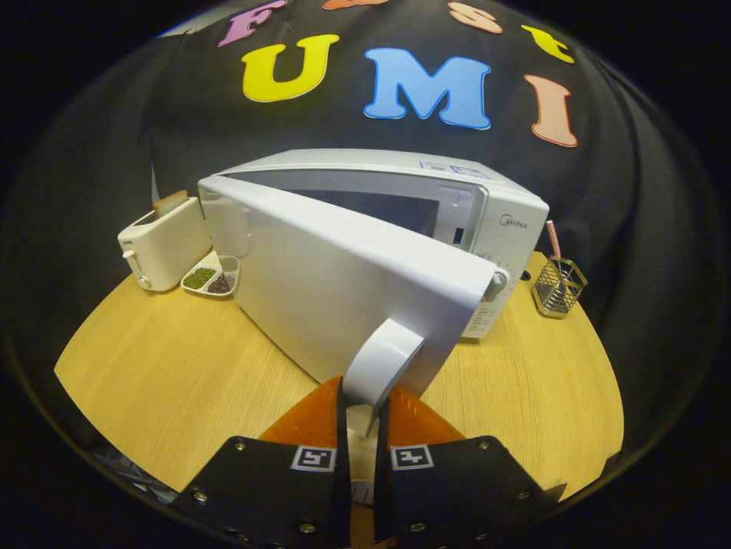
Of the round wooden table near 173,366 and the orange mat near 314,419, the lower depth value goes to the orange mat.
Of the white microwave near 448,187 and the white door handle near 383,362, the one nearer the lens is the white door handle.
Going straight from the round wooden table near 173,366 to the white microwave near 448,187 covers 45.2 cm.
Measured from the camera, the white divided dish near 212,276 is 44.9 cm away.
From the viewpoint of this photo, the white toaster near 164,242 is 37.7 cm away.
